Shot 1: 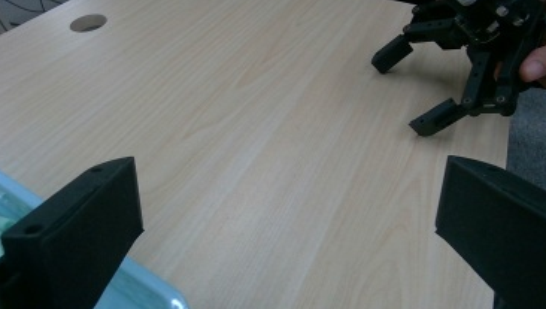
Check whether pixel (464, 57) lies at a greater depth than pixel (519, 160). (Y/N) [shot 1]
N

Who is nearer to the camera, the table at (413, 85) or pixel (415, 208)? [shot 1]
Pixel (415, 208)

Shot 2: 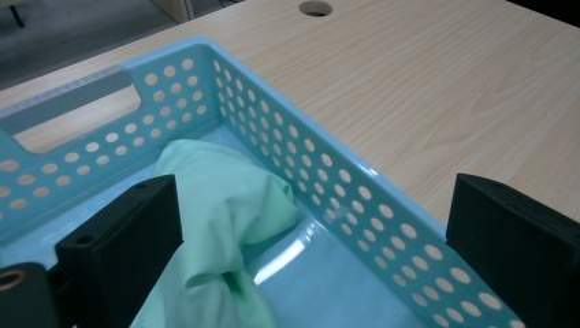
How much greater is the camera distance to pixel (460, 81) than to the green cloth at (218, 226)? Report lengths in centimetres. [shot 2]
18.5 cm

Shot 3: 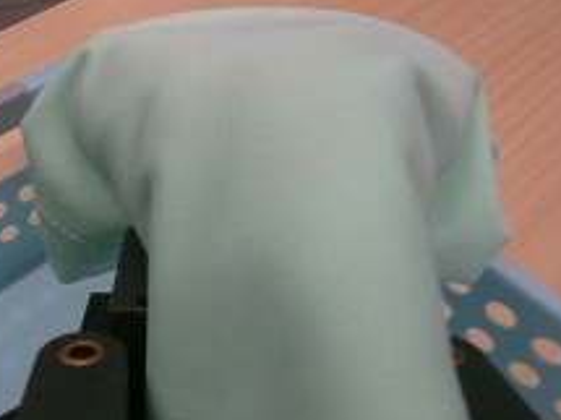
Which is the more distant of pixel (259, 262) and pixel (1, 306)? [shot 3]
Pixel (1, 306)

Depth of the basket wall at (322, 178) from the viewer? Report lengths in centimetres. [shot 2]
19.6 cm

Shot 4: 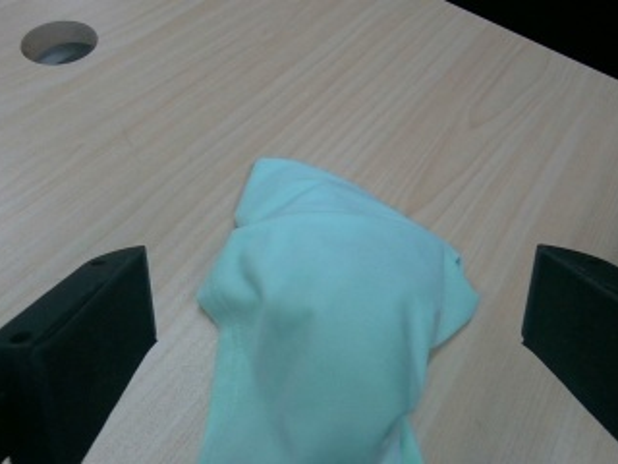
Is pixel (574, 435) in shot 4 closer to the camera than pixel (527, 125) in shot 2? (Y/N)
Y

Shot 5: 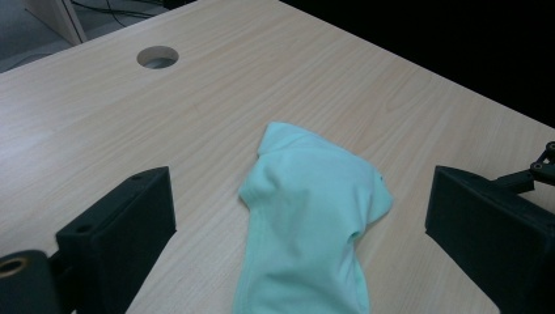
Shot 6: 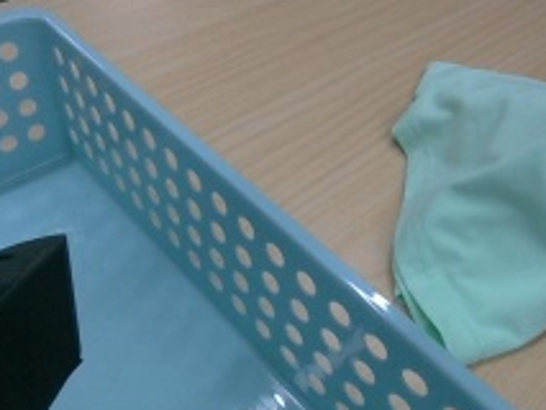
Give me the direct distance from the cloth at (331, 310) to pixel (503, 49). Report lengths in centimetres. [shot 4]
29.9 cm

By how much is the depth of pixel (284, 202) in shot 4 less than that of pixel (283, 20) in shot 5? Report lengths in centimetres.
24.0 cm

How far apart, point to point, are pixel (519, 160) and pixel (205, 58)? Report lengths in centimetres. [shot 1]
125.8 cm

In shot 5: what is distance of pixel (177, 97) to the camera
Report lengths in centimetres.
31.3 cm

